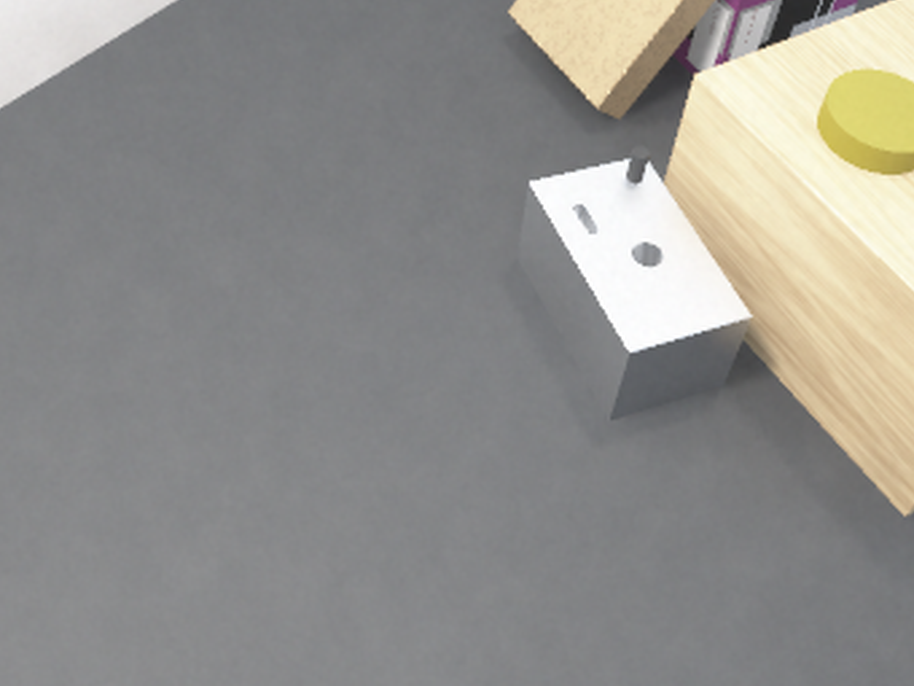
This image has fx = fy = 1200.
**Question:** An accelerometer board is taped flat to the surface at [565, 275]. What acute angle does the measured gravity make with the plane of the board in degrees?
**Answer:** About 1°.

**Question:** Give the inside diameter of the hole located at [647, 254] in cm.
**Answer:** About 1.0 cm.

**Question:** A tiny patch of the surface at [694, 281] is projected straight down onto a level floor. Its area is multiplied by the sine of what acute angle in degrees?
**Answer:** About 90°.

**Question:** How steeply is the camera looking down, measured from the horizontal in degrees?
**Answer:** About 52°.

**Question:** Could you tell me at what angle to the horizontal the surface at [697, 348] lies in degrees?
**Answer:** About 90°.

